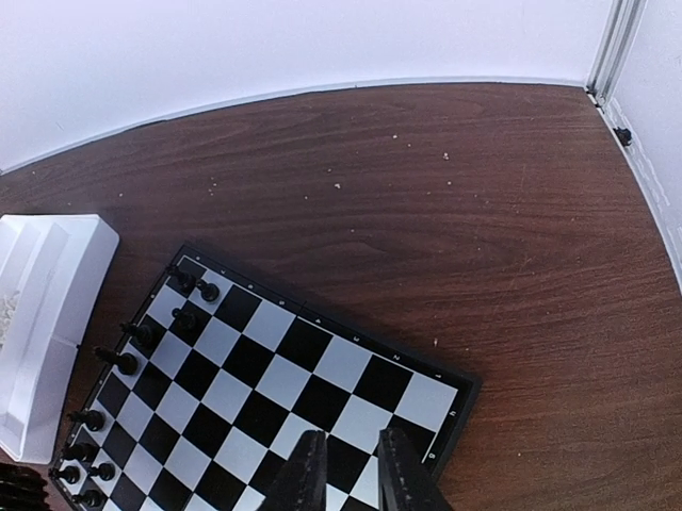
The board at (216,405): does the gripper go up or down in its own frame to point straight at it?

Down

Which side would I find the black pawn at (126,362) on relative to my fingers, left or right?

Left

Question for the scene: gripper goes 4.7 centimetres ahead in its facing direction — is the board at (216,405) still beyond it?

Yep

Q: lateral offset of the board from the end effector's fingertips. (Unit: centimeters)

9.8 centimetres left

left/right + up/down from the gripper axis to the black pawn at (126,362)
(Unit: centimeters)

18.5 centimetres left, 9.9 centimetres down

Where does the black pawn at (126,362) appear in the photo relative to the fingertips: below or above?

Above

